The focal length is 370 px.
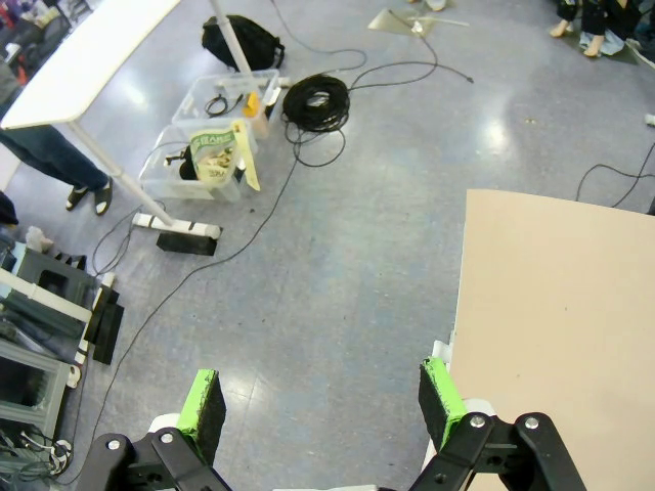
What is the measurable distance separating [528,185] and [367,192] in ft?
2.24

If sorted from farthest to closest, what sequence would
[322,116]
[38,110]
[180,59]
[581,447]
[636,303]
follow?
[180,59], [322,116], [38,110], [636,303], [581,447]

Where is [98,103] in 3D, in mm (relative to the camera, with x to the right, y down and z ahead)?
(-1821, -1227, 2504)

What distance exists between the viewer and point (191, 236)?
1.59 metres

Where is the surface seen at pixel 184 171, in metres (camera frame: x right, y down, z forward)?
(-0.643, -0.387, 1.656)

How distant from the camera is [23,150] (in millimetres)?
1419

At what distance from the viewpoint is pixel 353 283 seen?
53.98 inches

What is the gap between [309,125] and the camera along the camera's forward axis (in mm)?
1739

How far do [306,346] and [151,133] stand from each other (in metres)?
1.71

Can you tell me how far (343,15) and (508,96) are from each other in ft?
4.12

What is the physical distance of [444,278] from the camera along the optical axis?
1.29 metres

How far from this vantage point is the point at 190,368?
4.526 feet

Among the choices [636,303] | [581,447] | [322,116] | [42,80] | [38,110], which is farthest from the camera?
[322,116]

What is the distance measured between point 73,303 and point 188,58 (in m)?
1.96

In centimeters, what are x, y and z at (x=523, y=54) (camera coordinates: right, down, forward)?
(115.4, -112.4, 167.0)

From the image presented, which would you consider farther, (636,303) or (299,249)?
(299,249)

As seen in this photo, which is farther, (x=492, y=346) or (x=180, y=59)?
(x=180, y=59)

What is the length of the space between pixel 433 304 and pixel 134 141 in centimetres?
203.9

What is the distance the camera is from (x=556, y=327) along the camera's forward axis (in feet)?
1.15

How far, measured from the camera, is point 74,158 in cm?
168.1

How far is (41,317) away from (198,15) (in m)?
2.80

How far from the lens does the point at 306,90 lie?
6.051 feet

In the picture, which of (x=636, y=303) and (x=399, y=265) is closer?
(x=636, y=303)
